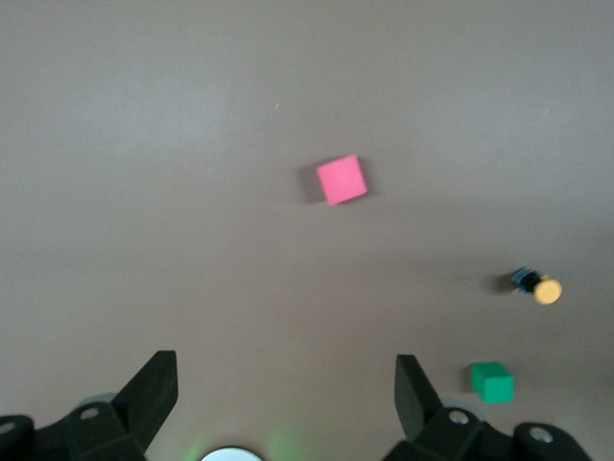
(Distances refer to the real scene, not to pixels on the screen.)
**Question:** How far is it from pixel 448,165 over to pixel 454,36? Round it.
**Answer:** 20 cm

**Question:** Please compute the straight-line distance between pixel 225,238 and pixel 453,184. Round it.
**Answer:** 39 cm

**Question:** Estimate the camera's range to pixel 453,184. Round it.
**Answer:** 62 cm

